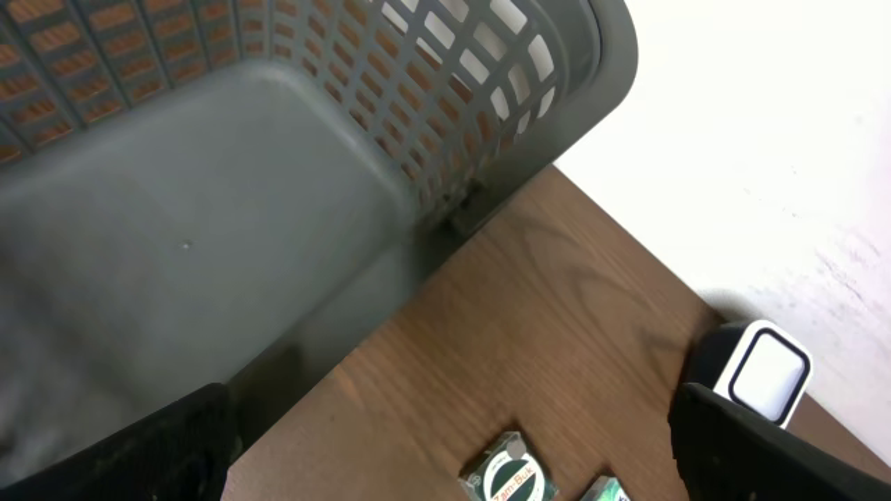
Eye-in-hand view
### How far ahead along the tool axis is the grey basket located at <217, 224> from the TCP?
260 mm.

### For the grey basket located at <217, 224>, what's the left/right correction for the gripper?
184 mm left.

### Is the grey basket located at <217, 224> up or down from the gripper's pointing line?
Down.

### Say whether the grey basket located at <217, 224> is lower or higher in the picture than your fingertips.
Higher.

